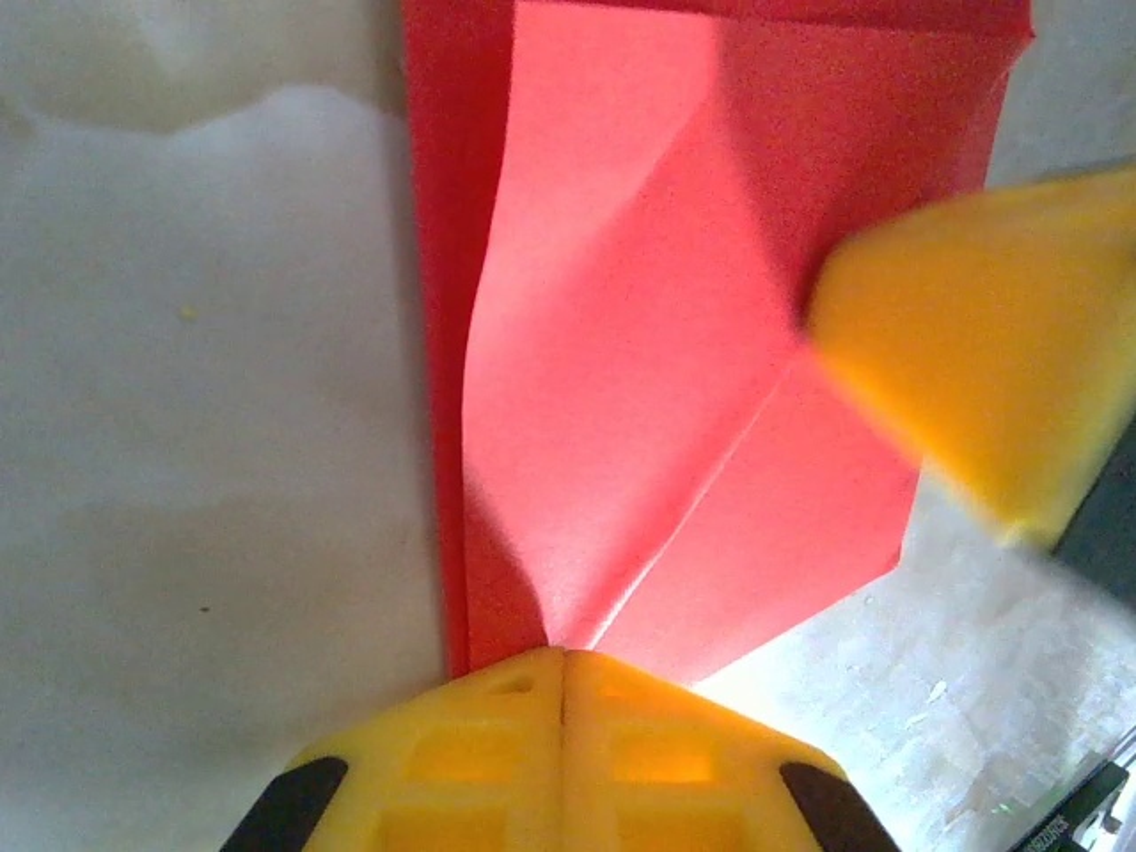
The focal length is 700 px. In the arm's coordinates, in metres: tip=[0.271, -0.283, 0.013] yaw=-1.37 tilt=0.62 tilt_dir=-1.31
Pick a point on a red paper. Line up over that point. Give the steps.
Red paper: pixel (641, 178)
Going straight down, the gripper lands at: (557, 682)
Gap right in the image ≈ 0.008 m
Gap up in the image ≈ 0.065 m
Image right, in the arm's axes = (cos(yaw), sin(yaw)) = (cos(-1.37), sin(-1.37)) = (0.199, -0.980)
Image up, in the arm's axes = (-sin(yaw), cos(yaw)) = (0.980, 0.199)
Move = gap right × image right + gap up × image up = 0.008 × (0.199, -0.980) + 0.065 × (0.980, 0.199) = (0.065, 0.005) m
Goal = tip + move = (0.271, -0.283) + (0.065, 0.005) = (0.336, -0.278) m
Distance to move = √(0.065² + 0.005²) = 0.065 m
Lined up to begin with (within 0.02 m)? 0.065 ≥ 0.02, so no
